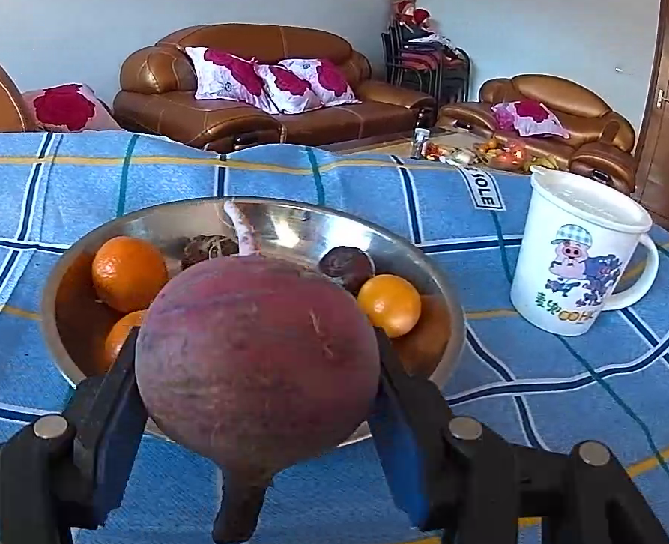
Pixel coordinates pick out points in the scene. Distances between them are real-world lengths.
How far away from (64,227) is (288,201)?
6.90 inches

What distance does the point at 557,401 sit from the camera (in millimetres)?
248

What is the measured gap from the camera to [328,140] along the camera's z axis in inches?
97.96

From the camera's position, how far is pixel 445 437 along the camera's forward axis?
80 mm

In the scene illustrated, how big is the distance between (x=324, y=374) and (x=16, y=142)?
0.377 m

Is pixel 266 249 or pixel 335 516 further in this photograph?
pixel 266 249

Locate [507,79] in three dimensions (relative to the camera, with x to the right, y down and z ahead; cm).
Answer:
(155.4, -158.7, 353.0)

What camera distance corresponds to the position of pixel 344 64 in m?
3.332

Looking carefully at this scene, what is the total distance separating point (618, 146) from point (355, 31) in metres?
2.451

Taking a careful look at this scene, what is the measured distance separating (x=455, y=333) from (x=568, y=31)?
13.618 ft

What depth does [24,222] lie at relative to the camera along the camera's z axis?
11.70 inches

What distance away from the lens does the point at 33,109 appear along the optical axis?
1.522 metres

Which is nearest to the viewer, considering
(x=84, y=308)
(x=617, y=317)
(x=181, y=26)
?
(x=84, y=308)

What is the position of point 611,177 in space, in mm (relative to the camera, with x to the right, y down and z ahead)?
(1897, -559, 2652)

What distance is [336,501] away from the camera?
17.7cm

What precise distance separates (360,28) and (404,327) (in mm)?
4123

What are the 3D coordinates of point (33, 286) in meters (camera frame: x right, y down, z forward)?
(-0.196, 0.015, 0.257)

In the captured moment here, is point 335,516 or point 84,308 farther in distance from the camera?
point 84,308

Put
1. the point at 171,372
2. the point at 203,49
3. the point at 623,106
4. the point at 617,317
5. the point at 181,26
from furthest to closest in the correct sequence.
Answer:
the point at 623,106 → the point at 181,26 → the point at 203,49 → the point at 617,317 → the point at 171,372

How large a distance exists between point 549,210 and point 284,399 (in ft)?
0.870

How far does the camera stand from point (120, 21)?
2.151 meters

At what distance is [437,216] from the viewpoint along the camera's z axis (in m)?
0.379

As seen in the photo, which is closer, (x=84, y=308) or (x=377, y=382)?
(x=377, y=382)
